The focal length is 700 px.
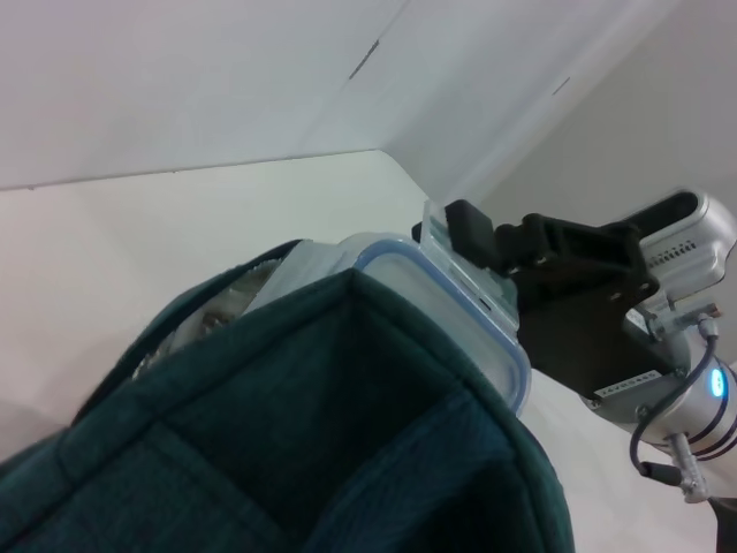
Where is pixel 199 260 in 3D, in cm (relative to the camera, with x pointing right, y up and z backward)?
(-11.9, 1.4, -52.0)

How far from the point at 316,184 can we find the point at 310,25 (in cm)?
21.7

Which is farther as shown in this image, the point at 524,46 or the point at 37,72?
the point at 524,46

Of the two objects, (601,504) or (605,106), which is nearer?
(601,504)

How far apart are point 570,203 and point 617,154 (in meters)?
0.138

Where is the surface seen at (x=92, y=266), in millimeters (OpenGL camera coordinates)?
(-171, 8, -449)

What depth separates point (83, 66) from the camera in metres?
0.392

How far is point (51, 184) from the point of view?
46.9 cm

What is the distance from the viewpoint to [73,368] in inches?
15.39

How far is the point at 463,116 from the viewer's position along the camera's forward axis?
0.992m

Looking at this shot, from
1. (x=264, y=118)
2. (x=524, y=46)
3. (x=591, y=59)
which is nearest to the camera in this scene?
(x=264, y=118)

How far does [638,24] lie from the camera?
125.7 cm

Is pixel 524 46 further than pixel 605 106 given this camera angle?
No

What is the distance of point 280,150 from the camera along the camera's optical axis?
2.208 feet

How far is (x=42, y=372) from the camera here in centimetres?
37.7

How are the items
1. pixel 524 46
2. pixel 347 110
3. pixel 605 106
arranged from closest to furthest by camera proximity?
1. pixel 347 110
2. pixel 524 46
3. pixel 605 106

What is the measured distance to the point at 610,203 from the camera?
60.03 inches

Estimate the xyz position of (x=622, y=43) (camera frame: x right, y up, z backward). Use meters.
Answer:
(0.477, 0.432, -1.295)

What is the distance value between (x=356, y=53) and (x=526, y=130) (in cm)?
84.4

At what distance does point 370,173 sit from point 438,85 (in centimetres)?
12.7

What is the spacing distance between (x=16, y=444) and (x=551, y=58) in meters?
0.928

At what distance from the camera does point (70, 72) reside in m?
0.390

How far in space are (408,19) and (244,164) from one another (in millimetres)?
194
